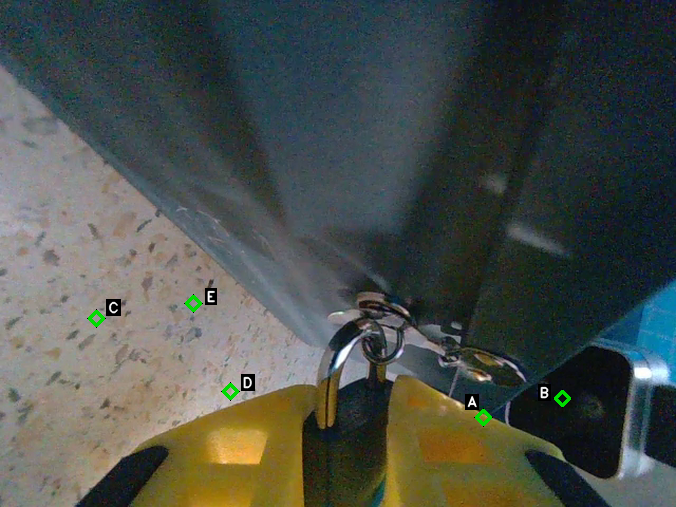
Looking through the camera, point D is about 0.121 meters away.
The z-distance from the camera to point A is 0.072 meters.
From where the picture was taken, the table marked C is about 0.071 meters away.
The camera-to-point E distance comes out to 0.095 meters.
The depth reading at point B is 0.149 meters.
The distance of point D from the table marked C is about 0.059 meters.
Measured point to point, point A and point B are 0.098 meters apart.
